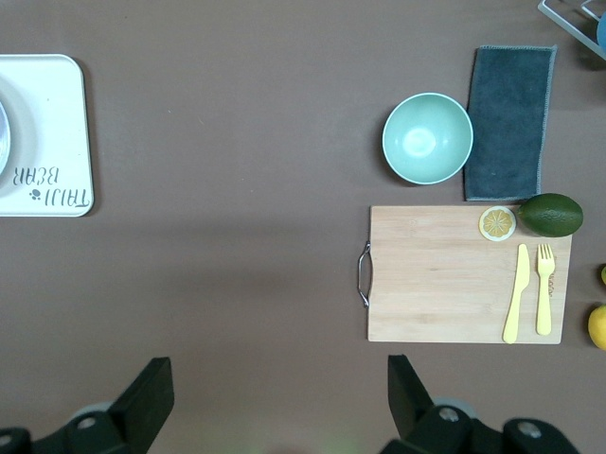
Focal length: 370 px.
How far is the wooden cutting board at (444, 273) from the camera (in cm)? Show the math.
Actual size ≈ 32.4 cm
Edges: (372, 272), (566, 275)
Apparent size = sqrt((566 - 372)^2 + (275 - 272)^2) = 194 px
Distance from the camera = focal length * actual size / apparent size = 370 * 32.4 / 194 = 61.8 cm
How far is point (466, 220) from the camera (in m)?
0.601
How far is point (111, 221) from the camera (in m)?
0.635
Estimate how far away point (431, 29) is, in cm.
56.5
